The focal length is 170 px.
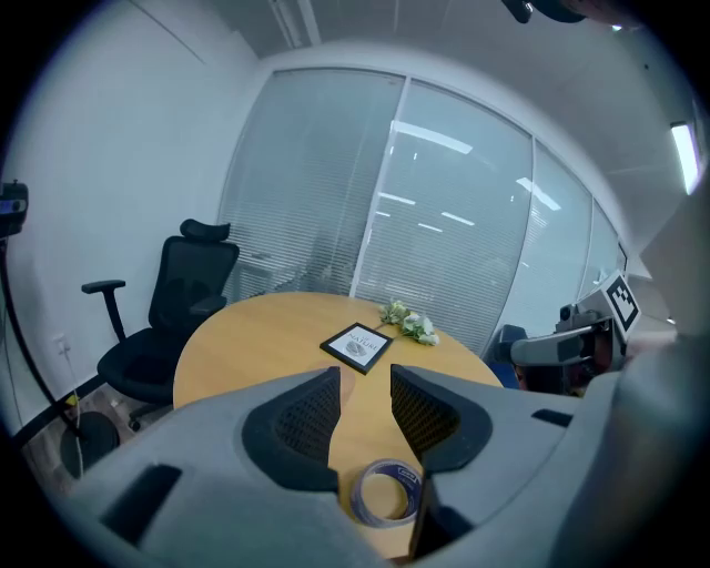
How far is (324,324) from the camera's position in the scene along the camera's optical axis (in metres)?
0.582

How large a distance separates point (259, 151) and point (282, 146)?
0.565 feet

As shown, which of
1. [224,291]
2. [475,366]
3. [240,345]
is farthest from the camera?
[224,291]

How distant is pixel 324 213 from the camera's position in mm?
923

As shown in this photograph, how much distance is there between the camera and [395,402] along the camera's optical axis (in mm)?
98

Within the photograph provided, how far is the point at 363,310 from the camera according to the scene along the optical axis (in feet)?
2.718

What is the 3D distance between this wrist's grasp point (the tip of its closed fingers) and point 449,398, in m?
0.060

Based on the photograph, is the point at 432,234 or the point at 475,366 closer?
the point at 475,366

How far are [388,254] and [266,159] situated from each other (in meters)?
0.998

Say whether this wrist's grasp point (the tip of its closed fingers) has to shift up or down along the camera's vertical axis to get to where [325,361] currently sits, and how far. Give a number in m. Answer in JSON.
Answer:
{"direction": "down", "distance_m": 0.141}

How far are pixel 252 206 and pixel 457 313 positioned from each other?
59.03 inches

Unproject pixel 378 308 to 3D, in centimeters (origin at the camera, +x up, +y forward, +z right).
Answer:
(-13.1, 89.8, 11.0)

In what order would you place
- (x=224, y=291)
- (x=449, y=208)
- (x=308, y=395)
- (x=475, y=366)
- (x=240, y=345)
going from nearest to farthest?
(x=308, y=395)
(x=240, y=345)
(x=475, y=366)
(x=449, y=208)
(x=224, y=291)

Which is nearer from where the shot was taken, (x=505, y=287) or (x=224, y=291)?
(x=505, y=287)

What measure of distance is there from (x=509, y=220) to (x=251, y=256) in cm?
173.0

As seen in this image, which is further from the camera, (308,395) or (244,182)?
(244,182)

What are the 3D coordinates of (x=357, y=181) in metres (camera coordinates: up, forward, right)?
(0.600, 0.877, -0.005)

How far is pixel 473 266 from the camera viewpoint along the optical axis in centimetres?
92.5

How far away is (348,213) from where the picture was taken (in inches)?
36.20

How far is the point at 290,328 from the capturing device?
496 millimetres

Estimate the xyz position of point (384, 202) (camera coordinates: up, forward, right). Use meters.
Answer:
(0.467, 0.883, 0.145)

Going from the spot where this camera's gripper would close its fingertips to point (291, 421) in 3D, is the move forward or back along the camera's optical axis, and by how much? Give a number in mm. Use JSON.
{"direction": "back", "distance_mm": 49}

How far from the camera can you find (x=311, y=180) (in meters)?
0.881

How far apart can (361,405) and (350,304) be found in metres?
0.585

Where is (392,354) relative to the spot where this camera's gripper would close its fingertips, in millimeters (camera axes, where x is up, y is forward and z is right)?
(-167, 392, 98)

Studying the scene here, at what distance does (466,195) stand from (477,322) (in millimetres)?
829

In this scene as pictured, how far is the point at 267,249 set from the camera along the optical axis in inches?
38.43
